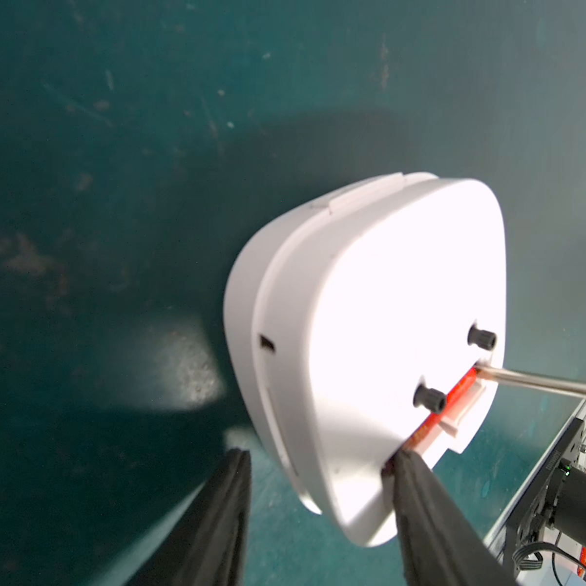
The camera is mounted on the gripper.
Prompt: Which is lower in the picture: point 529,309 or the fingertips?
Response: The fingertips

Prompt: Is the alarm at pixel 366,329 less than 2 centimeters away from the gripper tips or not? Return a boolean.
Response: False

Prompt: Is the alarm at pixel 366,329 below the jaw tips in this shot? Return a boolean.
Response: False

